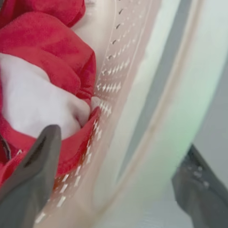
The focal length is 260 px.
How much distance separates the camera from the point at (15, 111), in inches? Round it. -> It's 6 inches away.
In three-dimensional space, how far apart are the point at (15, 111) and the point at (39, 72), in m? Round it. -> Roughly 0.03 metres in a straight line.
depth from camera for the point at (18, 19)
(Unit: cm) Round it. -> About 18 centimetres.
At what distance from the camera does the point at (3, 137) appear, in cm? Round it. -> About 16 centimetres from the camera.
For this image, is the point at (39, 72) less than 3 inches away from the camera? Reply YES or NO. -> NO
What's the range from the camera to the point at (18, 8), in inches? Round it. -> The point at (18, 8) sits about 7 inches away.
